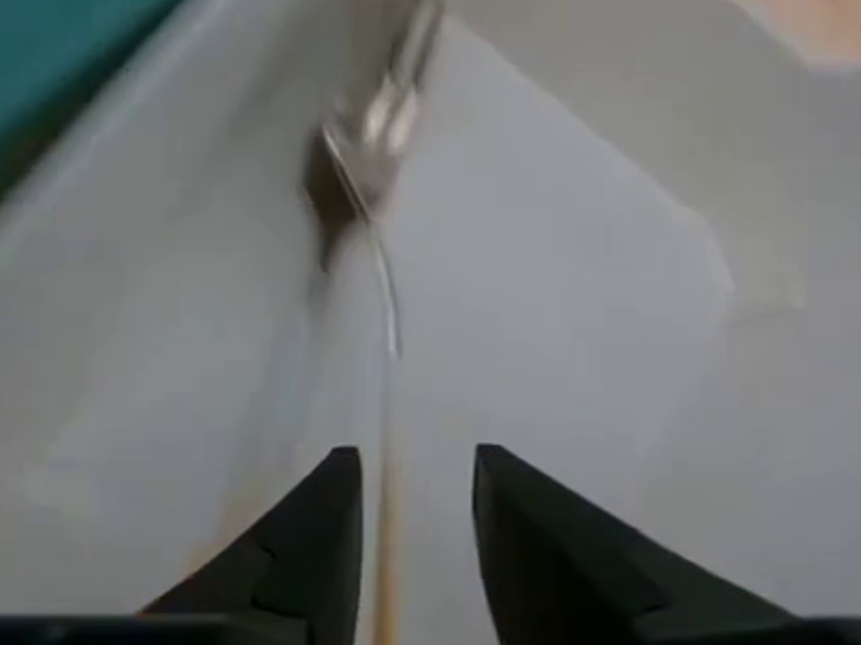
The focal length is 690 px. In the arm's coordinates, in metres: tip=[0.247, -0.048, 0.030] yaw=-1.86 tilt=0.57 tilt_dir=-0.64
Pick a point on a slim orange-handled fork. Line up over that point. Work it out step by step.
Slim orange-handled fork: pixel (369, 158)
Going straight down, the gripper lands at: (366, 469)
Offset right in the image ≈ 0.001 m
Offset up in the image ≈ 0.073 m
Image right, in the arm's axes = (cos(yaw), sin(yaw)) = (cos(-1.86), sin(-1.86)) = (-0.285, -0.958)
Image up, in the arm's axes = (-sin(yaw), cos(yaw)) = (0.958, -0.285)
Move = offset right × image right + offset up × image up = 0.001 × (-0.285, -0.958) + 0.073 × (0.958, -0.285) = (0.070, -0.022) m
Goal = tip + move = (0.247, -0.048) + (0.070, -0.022) = (0.317, -0.070) m
Length of the move = √(0.070² + (-0.022)²) = 0.073 m
Already lined up (within 0.02 m)? 0.073 ≥ 0.02, so no
